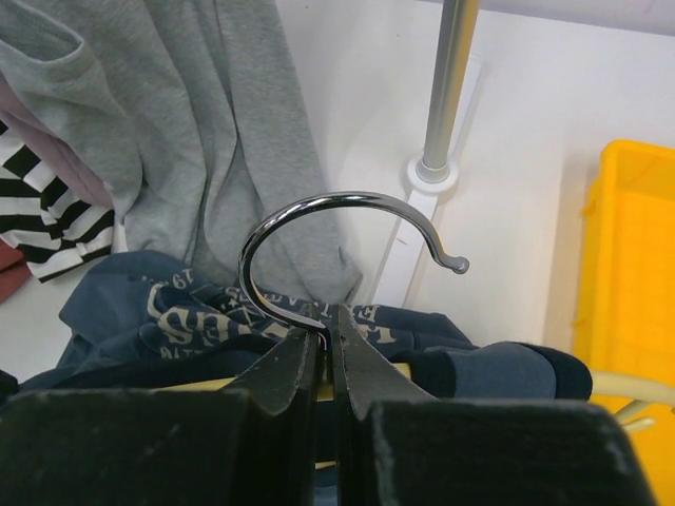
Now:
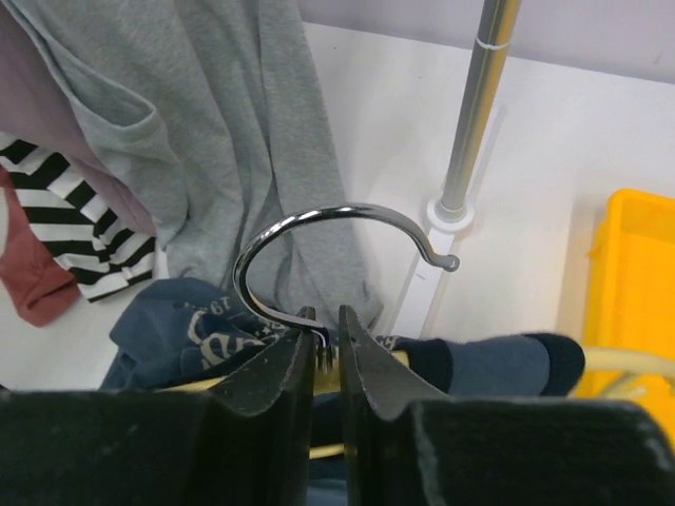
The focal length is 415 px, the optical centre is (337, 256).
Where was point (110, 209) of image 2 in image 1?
[57, 177]
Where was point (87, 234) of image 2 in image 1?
[35, 208]
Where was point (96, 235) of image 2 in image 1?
[44, 208]
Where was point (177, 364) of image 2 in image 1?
[138, 342]
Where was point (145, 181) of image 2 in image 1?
[87, 138]
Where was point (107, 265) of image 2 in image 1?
[59, 241]
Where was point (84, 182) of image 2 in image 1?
[25, 147]
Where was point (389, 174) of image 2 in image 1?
[367, 136]
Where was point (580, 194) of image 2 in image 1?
[571, 151]
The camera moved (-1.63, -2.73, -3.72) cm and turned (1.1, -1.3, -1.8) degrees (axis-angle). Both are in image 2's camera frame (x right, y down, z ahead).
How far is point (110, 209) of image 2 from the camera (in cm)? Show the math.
Same point in image 1: (57, 177)
Lens distortion: small
With the camera's turn undone = (57, 177) rotated by (-1.1, 1.3, 1.8) degrees = (74, 178)
Disparity in x = 74 − 110 = -36 px
Pixels from centre = 74 − 337 = -263 px
Depth = (focal length × move right − pixels from centre × move ahead) ÷ disparity = (415 × (-1.63) − (-263) × (-3.72)) ÷ (-36) = (-676.45 − 978.36) ÷ (-36) = -1654.81 ÷ (-36) = 46.0 cm
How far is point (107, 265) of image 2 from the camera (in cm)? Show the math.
Same point in image 1: (59, 241)
Lens distortion: small
With the camera's turn undone = (59, 241) rotated by (-1.1, 1.3, 1.8) degrees = (73, 241)
Disparity in x = 73 − 107 = -34 px
Pixels from centre = 73 − 337 = -264 px
Depth = (focal length × move right − pixels from centre × move ahead) ÷ disparity = (415 × (-1.63) − (-264) × (-3.72)) ÷ (-34) = (-676.45 − 982.08) ÷ (-34) = -1658.53 ÷ (-34) = 48.8 cm
